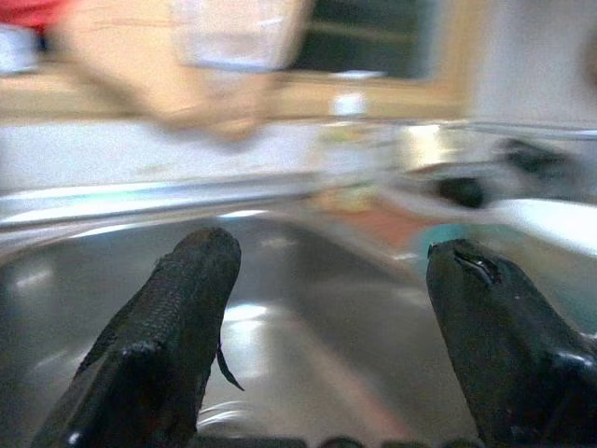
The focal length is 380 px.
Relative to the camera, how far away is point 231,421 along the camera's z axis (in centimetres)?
38.8

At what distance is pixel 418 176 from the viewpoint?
2.017 ft

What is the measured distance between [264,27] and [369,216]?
0.952 feet

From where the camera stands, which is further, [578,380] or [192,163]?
[192,163]

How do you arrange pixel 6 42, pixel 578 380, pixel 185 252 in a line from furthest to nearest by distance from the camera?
pixel 6 42
pixel 185 252
pixel 578 380

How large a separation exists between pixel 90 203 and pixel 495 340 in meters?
0.498

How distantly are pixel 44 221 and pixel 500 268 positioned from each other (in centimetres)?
49.5

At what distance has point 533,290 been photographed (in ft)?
0.226

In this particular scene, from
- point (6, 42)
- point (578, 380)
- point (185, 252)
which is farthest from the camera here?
point (6, 42)

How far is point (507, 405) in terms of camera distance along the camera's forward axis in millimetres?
65

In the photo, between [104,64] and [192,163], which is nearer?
[104,64]

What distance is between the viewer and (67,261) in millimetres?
401

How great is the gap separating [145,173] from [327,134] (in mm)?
254

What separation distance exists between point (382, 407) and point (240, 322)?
0.702 feet

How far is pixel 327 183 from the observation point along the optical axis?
519 mm

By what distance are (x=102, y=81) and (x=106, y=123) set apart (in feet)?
0.166

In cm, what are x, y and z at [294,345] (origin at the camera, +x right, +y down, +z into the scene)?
(-0.8, 15.6, 48.1)

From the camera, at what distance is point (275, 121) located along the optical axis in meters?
0.586

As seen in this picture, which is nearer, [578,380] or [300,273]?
[578,380]

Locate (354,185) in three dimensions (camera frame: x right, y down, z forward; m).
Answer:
(0.073, -0.053, 0.519)

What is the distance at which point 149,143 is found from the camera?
50.6 centimetres

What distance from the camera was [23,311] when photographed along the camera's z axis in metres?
0.364

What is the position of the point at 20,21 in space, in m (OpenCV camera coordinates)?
(-0.328, -0.236, 0.440)
